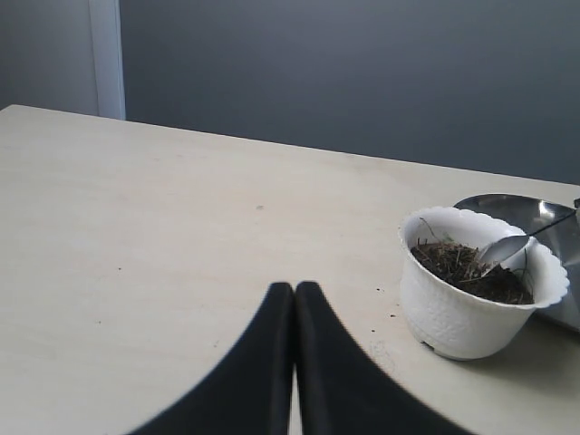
Query: in the picture how much farther away the point at (411, 28) is than the point at (244, 284)
(in centimeters) Round it. Write numbers in words.
Result: Forty-eight centimetres
Query: What is the depth value of the point at (365, 120) (centimeters)? Round it. Write numbers in words.
Result: One hundred centimetres
Query: How far is the point at (62, 410) from me, looking through this camera (centimeters)? Round it. Write numbers in words.
Result: Twenty-nine centimetres
Query: how far away is the point at (201, 149) from the camera in this shot
(in centimeters) Round it. Write numbers in words.
Result: Sixty-seven centimetres
Query: Let me know the depth of the point at (282, 246). (in centimeters) Round it. Write numbers in words.
Result: Forty-eight centimetres
Query: I'd like the distance from the camera to the point at (103, 246). (in centimeters) Round it. Write numbers in words.
Result: Forty-four centimetres
